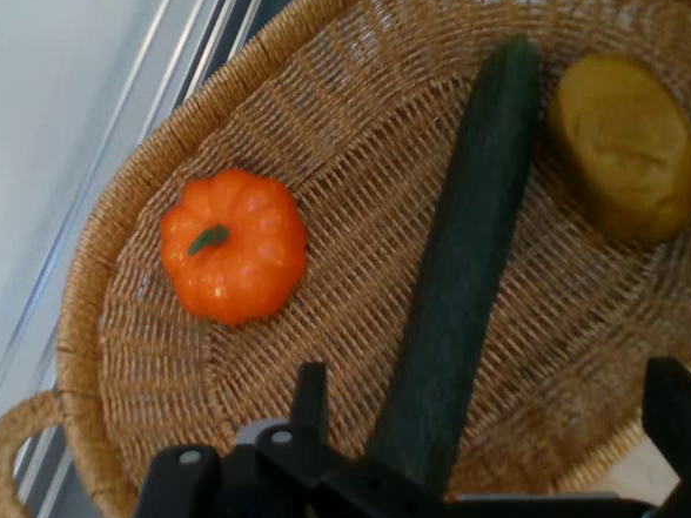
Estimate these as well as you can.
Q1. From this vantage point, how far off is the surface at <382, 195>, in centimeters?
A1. 40.0

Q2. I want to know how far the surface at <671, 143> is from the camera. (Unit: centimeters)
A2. 30.5

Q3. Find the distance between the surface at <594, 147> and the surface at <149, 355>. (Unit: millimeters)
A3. 256

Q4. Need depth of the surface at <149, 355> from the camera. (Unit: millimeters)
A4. 398

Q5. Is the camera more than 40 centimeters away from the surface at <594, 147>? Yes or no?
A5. no

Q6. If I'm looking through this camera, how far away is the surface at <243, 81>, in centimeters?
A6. 38.0

